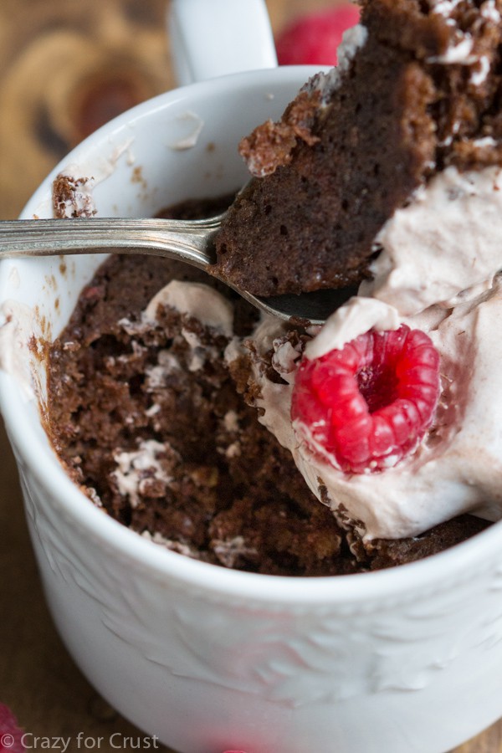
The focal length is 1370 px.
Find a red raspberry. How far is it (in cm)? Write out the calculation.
Pixel: (368, 398)
Edge pixels: (308, 443), (435, 350)
Apparent span = sqrt((435 - 308)^2 + (443 - 350)^2) = 157 px
Physical span: about 2.1 cm
Depth = focal length * physical span / apparent span = 1370 * 2.1 / 157 = 18.3 cm
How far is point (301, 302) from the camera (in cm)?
19.8
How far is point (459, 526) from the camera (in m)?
0.186
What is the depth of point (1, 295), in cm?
18.9
